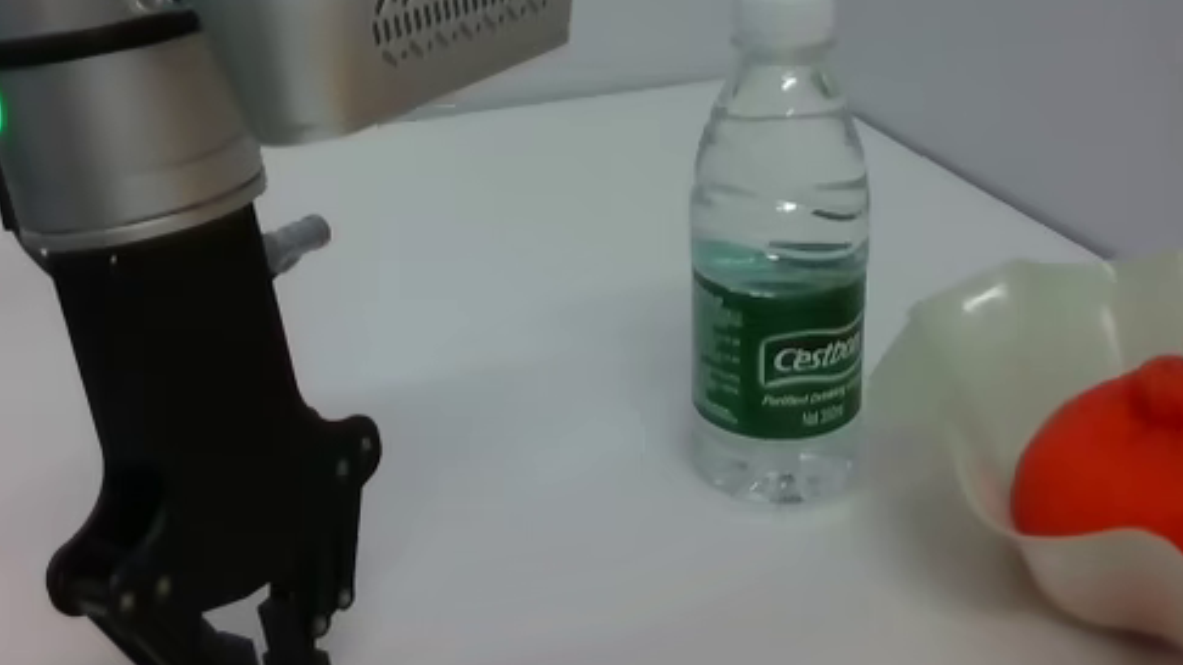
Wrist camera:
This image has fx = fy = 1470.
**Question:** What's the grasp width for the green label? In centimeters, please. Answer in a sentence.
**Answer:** The width of the green label is 5.6cm.

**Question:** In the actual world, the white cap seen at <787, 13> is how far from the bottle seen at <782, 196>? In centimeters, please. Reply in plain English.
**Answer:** Straight-line distance, the white cap seen at <787, 13> to the bottle seen at <782, 196>: 5.8cm.

